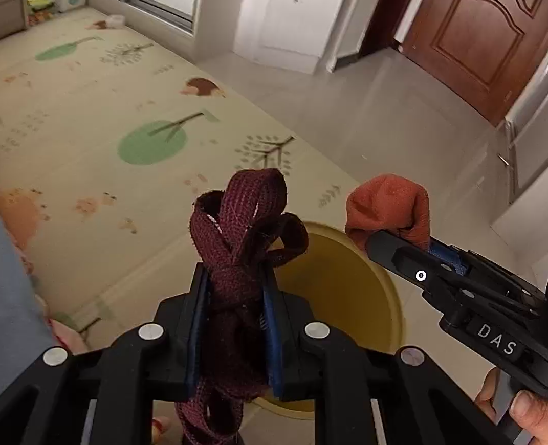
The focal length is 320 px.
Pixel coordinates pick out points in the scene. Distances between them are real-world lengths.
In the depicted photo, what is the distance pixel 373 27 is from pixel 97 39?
144.3 centimetres

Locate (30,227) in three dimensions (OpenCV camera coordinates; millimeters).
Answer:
(-563, 26, 577)

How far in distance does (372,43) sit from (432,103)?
50.3 centimetres

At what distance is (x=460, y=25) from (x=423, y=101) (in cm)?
74.3

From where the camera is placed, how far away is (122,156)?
76.8 centimetres

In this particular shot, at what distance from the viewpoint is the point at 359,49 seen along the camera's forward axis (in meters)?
1.496

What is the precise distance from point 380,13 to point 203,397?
1935mm

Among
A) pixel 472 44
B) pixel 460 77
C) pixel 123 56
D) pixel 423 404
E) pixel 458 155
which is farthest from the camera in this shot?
pixel 460 77

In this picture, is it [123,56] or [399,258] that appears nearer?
[399,258]

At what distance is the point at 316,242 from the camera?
497mm

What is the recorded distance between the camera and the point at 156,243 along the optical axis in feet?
2.196

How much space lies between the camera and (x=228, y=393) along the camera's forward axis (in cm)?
9.1

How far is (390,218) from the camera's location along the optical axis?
0.541 ft

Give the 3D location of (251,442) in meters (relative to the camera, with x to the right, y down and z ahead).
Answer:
(-0.028, 0.434, 0.508)

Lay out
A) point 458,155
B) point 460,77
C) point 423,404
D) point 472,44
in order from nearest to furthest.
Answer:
point 423,404 < point 458,155 < point 472,44 < point 460,77

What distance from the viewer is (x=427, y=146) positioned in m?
1.266

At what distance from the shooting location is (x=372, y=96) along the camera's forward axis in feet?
4.485

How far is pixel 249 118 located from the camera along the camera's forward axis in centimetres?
99.5

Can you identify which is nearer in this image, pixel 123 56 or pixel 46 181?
pixel 46 181

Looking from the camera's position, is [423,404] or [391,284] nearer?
[423,404]

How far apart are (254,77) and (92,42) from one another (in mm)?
749

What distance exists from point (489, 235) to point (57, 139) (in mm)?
1570

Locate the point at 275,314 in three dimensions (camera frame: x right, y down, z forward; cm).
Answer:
(0.1, 2.6, 8.7)
